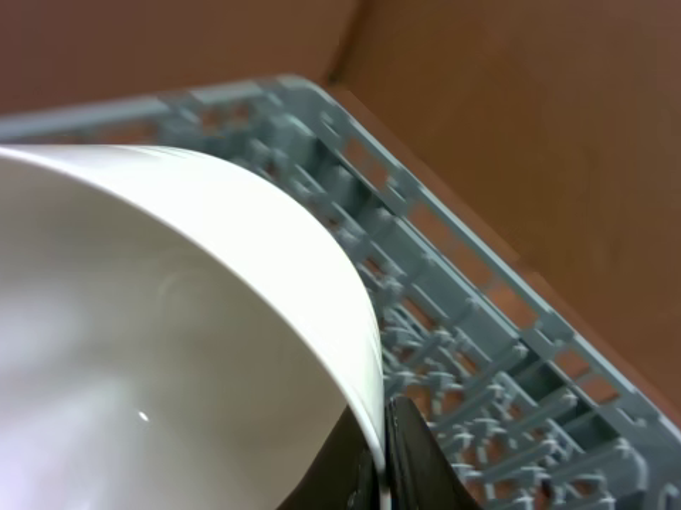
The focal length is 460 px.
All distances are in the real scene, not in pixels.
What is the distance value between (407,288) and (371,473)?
0.35 meters

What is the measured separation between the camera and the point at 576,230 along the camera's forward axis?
0.54 metres

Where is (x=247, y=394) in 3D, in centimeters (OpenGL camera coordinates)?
(-2.9, -4.4, -14.8)

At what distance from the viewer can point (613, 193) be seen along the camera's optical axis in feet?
1.61

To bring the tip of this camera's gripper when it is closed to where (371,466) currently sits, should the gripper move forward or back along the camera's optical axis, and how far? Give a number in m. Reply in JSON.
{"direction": "back", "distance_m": 0.024}

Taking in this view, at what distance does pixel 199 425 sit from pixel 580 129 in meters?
0.50

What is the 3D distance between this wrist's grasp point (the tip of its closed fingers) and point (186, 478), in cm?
7.9

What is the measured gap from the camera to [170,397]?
14.8 cm

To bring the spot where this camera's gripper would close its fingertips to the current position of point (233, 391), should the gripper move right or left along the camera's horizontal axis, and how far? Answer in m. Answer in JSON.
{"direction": "left", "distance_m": 0.042}

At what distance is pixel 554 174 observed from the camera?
1.737 feet

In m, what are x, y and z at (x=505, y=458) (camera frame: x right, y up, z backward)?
(0.127, -0.156, -0.342)

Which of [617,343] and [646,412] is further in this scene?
[617,343]

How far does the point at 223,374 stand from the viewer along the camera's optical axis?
150 mm

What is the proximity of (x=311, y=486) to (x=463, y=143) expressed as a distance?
58.5 centimetres

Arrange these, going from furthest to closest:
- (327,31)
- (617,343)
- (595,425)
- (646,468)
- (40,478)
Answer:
1. (327,31)
2. (617,343)
3. (595,425)
4. (646,468)
5. (40,478)

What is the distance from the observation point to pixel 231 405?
149 mm

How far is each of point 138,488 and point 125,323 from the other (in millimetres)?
48

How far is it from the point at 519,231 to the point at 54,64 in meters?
0.52

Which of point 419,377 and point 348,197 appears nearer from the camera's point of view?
point 419,377

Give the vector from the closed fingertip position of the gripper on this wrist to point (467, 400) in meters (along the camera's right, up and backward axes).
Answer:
(0.095, -0.083, -0.270)

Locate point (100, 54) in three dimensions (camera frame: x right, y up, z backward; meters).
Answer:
(-0.210, 0.177, -0.421)

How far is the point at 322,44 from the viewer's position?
619 millimetres

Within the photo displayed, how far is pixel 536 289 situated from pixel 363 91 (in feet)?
1.21

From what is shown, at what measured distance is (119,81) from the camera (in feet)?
1.47

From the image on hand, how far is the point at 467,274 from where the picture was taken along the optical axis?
0.41m

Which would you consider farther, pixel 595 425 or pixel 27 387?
pixel 595 425

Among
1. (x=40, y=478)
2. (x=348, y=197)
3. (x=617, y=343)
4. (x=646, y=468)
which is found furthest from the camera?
(x=617, y=343)
